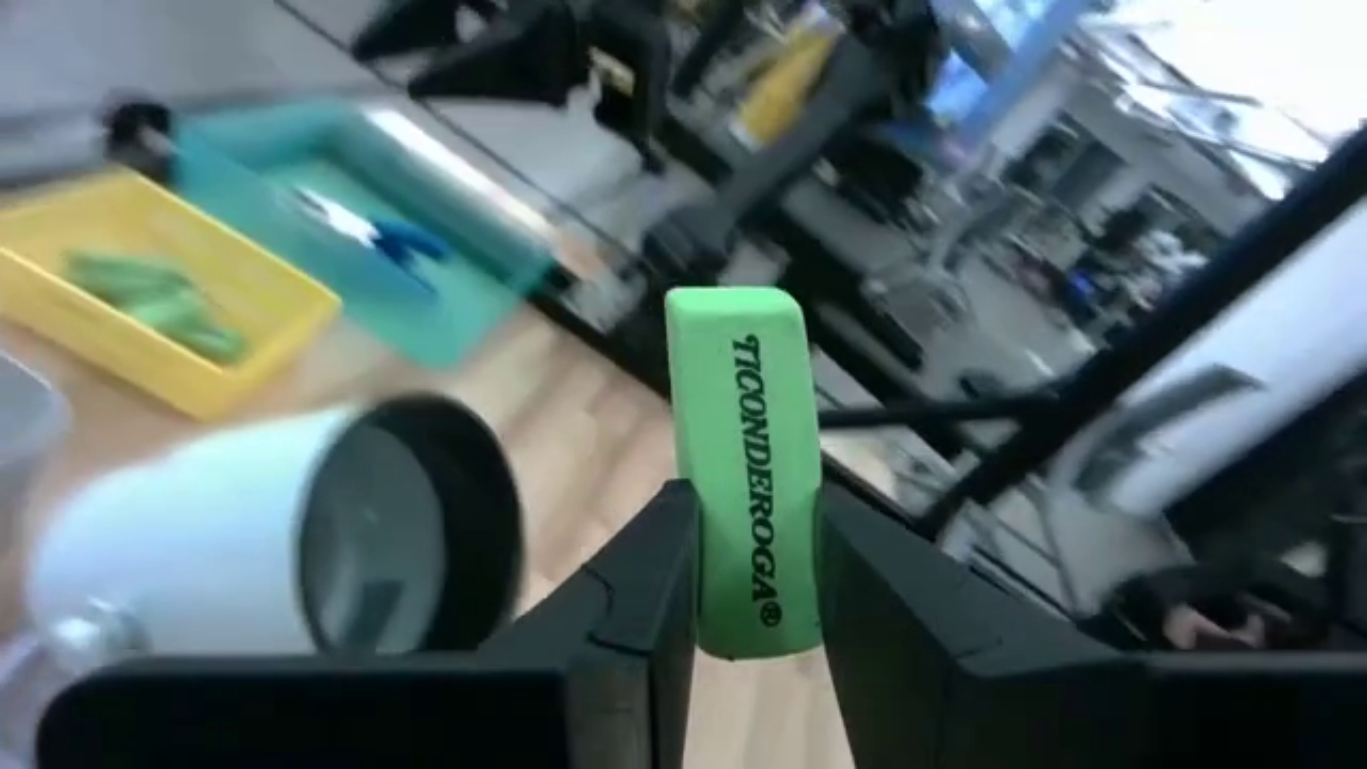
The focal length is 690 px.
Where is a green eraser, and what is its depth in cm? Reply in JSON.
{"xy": [742, 471], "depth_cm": 10.3}
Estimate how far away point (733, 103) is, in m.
1.067
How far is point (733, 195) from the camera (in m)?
0.645
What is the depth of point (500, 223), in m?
0.671
